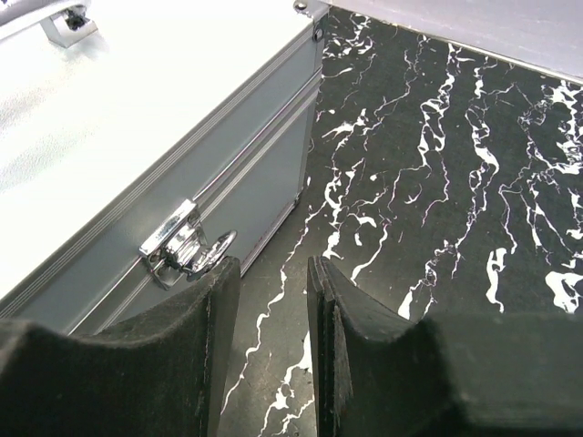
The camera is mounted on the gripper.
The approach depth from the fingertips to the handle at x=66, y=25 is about 65 millimetres.
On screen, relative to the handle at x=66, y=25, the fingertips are lower.
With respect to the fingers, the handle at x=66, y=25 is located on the left.
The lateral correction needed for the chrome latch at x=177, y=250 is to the left.
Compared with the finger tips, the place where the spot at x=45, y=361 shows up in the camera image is lower.
